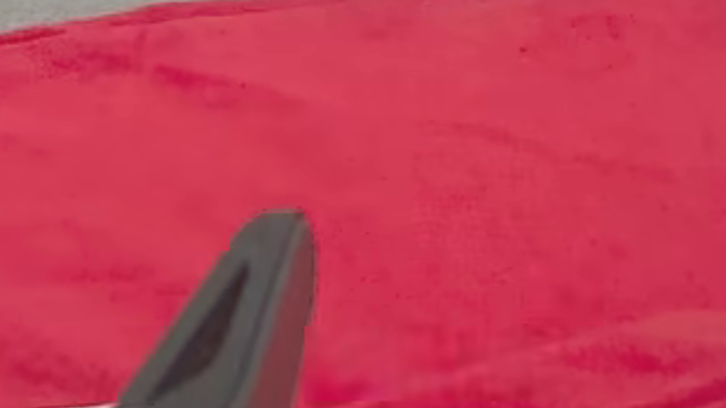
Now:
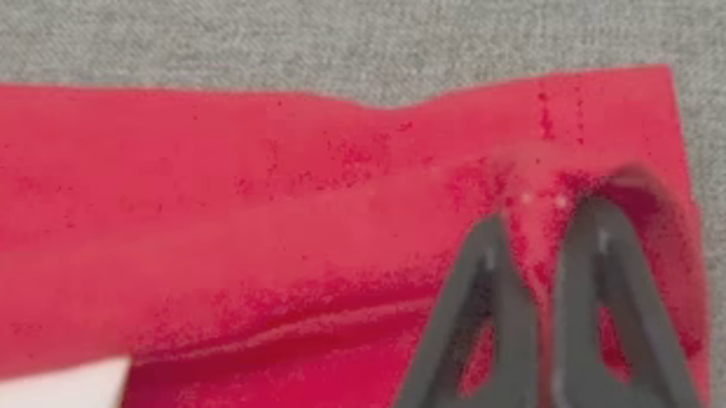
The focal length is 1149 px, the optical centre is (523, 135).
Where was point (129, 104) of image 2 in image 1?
out of view
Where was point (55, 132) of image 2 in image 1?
out of view
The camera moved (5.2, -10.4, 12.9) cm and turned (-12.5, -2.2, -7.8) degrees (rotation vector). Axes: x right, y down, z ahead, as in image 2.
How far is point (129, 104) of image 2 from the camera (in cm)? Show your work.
Match in image 1: out of view, so can't triangulate
Depth ~ 16.0 cm
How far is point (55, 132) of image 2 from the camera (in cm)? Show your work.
Match in image 1: out of view, so can't triangulate
Depth ~ 15.7 cm
